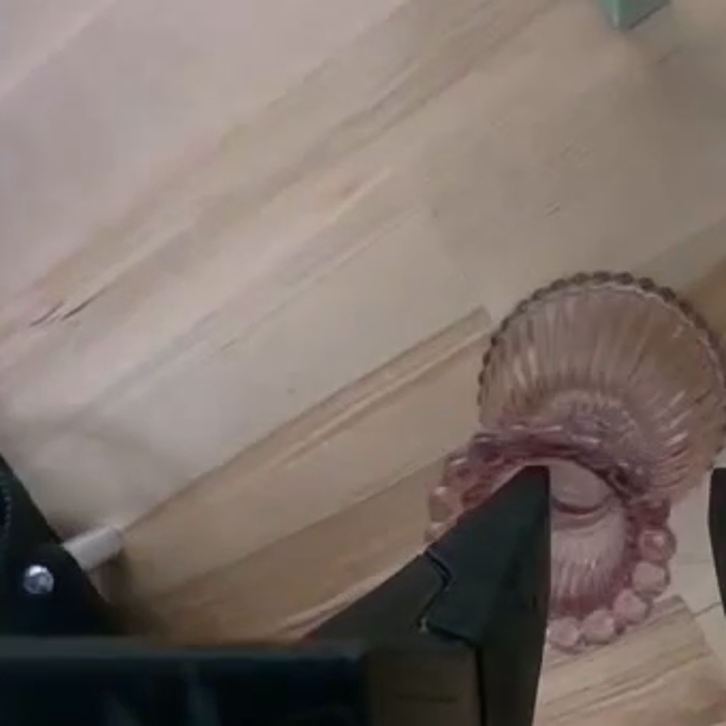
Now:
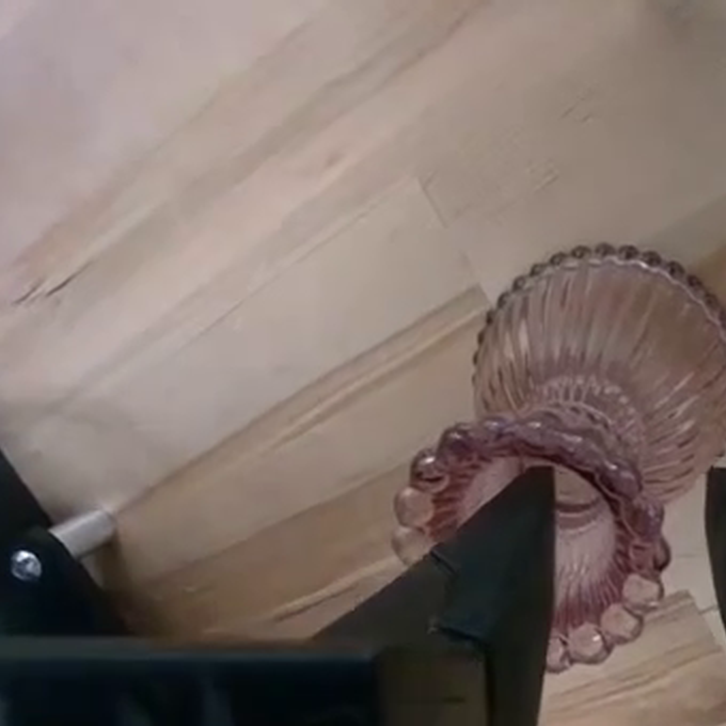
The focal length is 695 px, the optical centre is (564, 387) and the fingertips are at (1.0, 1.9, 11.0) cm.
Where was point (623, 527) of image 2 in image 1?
[633, 520]
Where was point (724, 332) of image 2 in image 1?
[713, 351]
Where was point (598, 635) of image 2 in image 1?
[611, 618]
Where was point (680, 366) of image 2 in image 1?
[674, 382]
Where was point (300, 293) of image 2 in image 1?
[312, 315]
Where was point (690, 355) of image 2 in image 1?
[683, 373]
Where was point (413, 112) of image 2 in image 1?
[423, 148]
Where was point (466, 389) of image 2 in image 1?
[471, 407]
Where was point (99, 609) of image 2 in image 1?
[108, 622]
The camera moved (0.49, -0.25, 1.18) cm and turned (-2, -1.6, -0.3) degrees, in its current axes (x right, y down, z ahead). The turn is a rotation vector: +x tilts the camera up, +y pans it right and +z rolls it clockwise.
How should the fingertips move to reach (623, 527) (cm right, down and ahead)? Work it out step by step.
Match in image 1: (633, 520)
Lens distortion: small
With the camera's turn undone = (633, 520) rotated by (2, 1.6, 0.3) degrees = (652, 496)
Disparity in y = 496 - 527 = -31 px
Pixels from centre = 496 - 387 = 109 px
Depth = (focal length · move down - pixels from centre · move ahead) / disparity = (695 · (-0.25) - 109 · 1.18) / (-31) = (-173.75 - 128.62) / (-31) = -302.37 / (-31) = 9.8 cm
Right of the camera = (x - centre x) · depth / focal length = (623 - 564) · 9.8 / 695 = 0.8 cm
Down from the camera = (y - centre y) · depth / focal length = (527 - 387) · 9.8 / 695 = 2.0 cm
From the fingertips = (right, down, depth) - fingertips = (0.8, 2.0, 9.8) - (1.0, 1.9, 11.0) = (-0.2, 0.1, -1.2) cm
Between the fingers? yes
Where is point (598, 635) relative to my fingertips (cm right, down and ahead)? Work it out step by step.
Match in image 1: (611, 618)
Lens distortion: small
With the camera's turn undone = (611, 618) rotated by (2, 1.6, 0.3) degrees = (629, 592)
Disparity in y = 592 - 635 = -43 px
Pixels from centre = 592 - 387 = 205 px
Depth = (focal length · move down - pixels from centre · move ahead) / disparity = (695 · (-0.25) - 205 · 1.18) / (-43) = (-173.75 - 241.9) / (-43) = -415.65 / (-43) = 9.7 cm
Right of the camera = (x - centre x) · depth / focal length = (598 - 564) · 9.7 / 695 = 0.5 cm
Down from the camera = (y - centre y) · depth / focal length = (635 - 387) · 9.7 / 695 = 3.5 cm
From the fingertips = (right, down, depth) - fingertips = (0.5, 3.5, 9.7) - (1.0, 1.9, 11.0) = (-0.5, 1.6, -1.3) cm
Between the fingers? maybe
